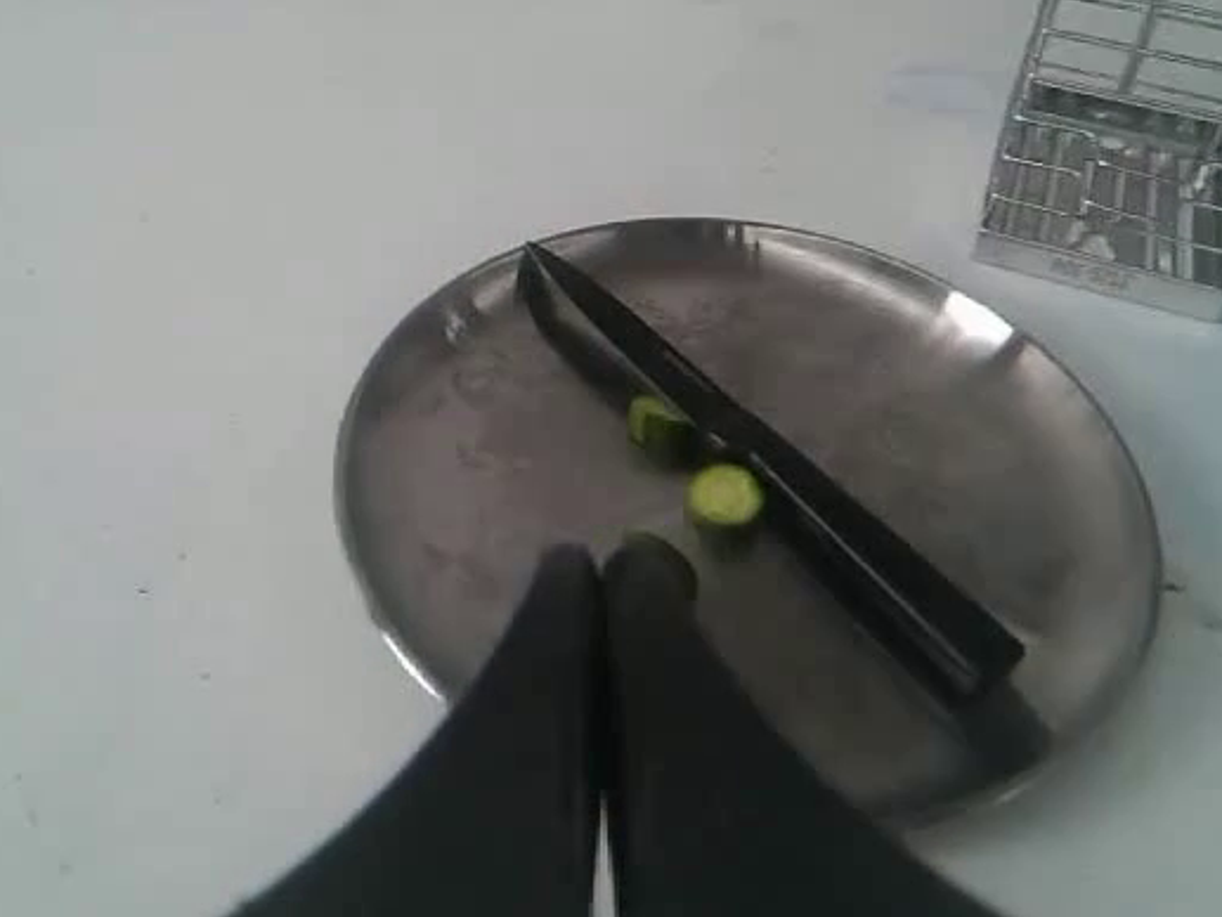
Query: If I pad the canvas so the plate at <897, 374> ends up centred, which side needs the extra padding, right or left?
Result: right
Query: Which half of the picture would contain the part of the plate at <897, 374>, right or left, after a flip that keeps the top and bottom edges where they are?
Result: left
